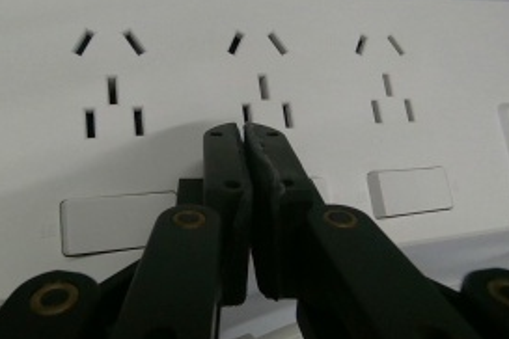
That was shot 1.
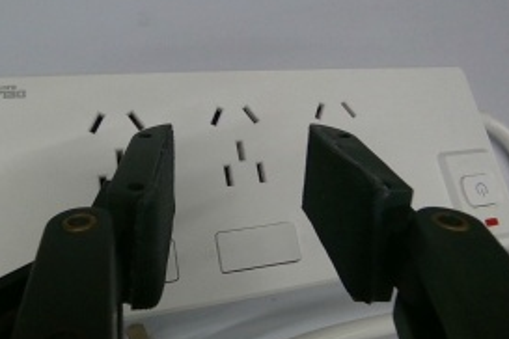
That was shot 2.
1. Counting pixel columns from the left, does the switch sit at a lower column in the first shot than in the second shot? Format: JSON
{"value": "no"}
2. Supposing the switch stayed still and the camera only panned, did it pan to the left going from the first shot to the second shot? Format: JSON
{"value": "no"}
